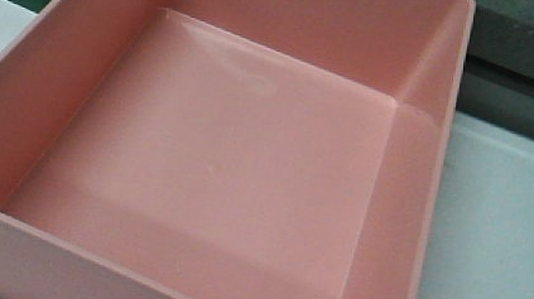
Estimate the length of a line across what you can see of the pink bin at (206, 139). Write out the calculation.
Actual size ≈ 23.7 cm
Opposite edges: (9, 48), (426, 231)
Apparent size = √((426 − 9)² + (231 − 48)²) = 455 px
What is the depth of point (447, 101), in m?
0.375
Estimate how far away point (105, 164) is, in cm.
42.3
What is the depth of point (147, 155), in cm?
43.4
